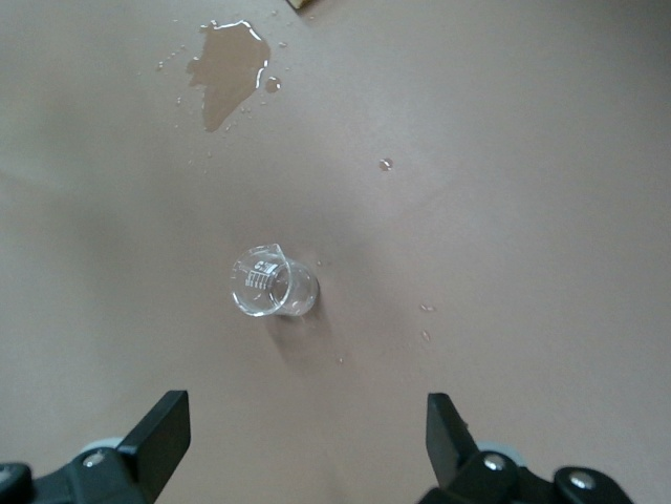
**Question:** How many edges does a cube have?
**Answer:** A cube has twelve edges.

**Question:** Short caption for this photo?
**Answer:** Small beaker near spilled liquid

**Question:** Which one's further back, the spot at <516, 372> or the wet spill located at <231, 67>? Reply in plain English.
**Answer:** The wet spill located at <231, 67>, I'd say.

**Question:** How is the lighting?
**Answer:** The lighting is soft and somewhat dim, with faint shadows.

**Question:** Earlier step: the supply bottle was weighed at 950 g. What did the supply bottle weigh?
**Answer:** 950 g

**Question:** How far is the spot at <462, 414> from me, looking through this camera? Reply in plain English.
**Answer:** Maybe 27.9 cm.

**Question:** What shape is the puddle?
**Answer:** It is an irregular blob with uneven edges.

